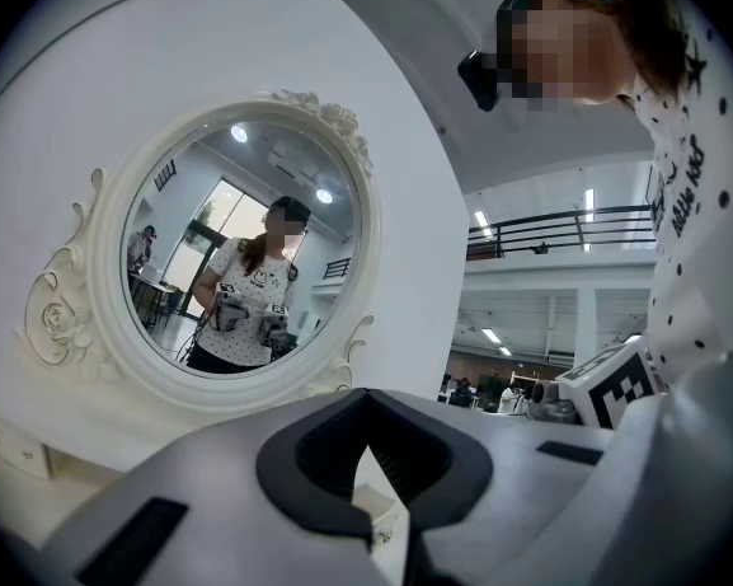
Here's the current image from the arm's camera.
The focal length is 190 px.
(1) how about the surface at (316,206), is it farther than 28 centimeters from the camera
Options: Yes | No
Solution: Yes
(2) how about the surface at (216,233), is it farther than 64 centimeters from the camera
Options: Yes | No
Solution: No
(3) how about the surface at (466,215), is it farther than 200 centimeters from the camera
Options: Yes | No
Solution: No
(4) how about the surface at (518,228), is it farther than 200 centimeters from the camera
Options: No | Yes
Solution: Yes
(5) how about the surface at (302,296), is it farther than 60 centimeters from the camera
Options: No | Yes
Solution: No
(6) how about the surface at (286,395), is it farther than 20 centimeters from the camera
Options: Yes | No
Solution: Yes
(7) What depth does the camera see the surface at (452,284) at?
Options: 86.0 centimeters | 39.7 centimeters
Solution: 86.0 centimeters
